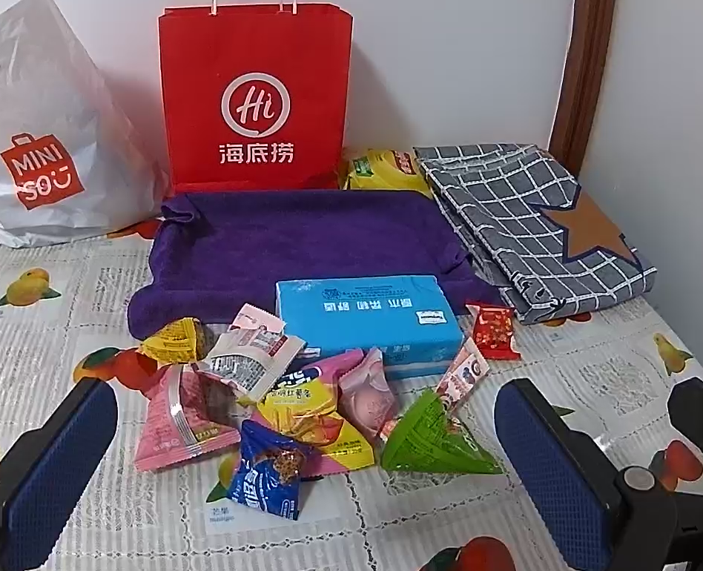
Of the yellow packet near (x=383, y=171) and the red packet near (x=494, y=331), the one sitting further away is the yellow packet.
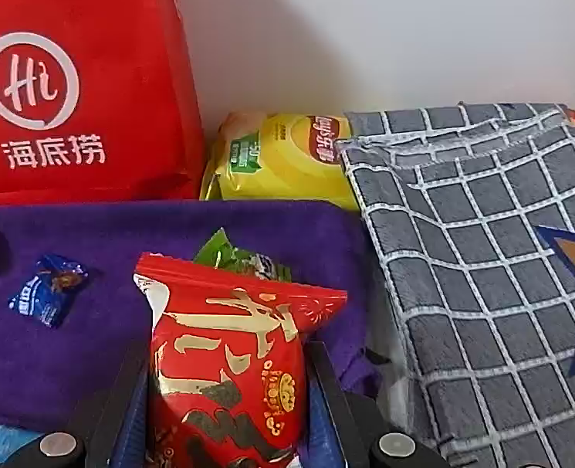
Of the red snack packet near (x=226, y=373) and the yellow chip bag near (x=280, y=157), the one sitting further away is the yellow chip bag.
